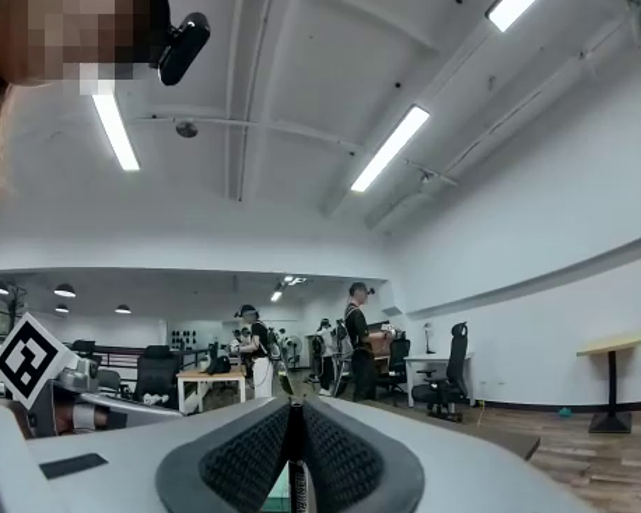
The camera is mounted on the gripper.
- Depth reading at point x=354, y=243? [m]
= 3.95
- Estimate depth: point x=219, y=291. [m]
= 4.59
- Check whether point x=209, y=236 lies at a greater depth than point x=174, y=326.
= no
